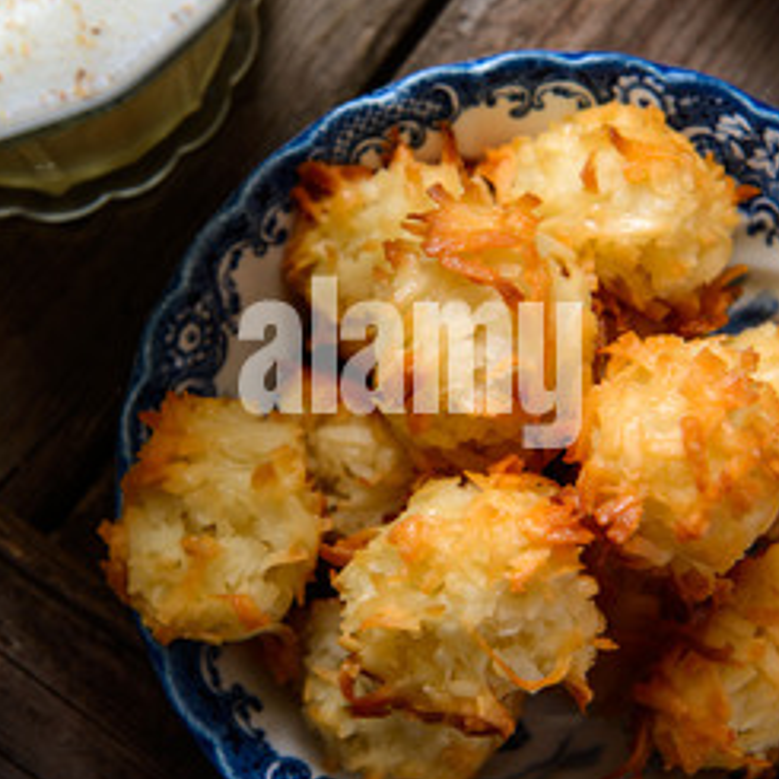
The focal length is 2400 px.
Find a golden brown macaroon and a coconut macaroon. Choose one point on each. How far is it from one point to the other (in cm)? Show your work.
Golden brown macaroon: at (472, 602), depth ≈ 38.2 cm
Coconut macaroon: at (484, 335), depth ≈ 39.4 cm
Gap across the image ≈ 4.3 cm
Depth gap = 39.4 − 38.2 = 1.2 cm
Total distance = √(gap across the image² + depth gap²) = √(4.3² + 1.2²) = 4.5 cm
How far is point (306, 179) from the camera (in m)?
0.415
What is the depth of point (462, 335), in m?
0.394
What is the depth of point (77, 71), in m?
0.375
